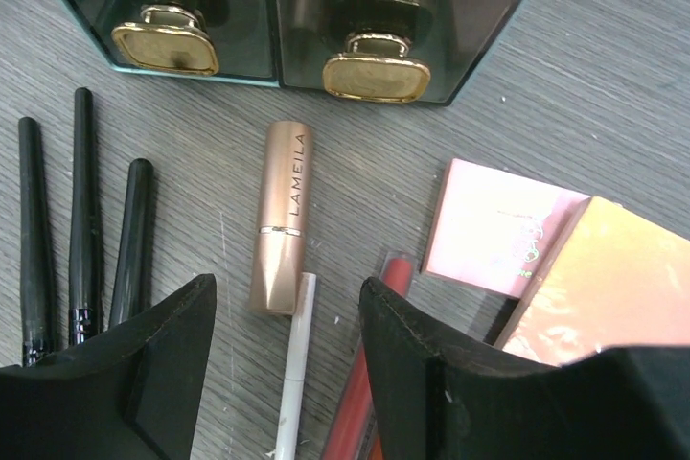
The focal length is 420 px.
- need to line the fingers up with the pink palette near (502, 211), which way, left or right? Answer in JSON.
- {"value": "right"}
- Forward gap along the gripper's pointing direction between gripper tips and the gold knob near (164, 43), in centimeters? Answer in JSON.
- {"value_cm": 7.1}
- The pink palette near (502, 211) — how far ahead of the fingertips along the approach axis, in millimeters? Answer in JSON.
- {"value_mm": 35}
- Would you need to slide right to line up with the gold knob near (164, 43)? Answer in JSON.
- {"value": false}
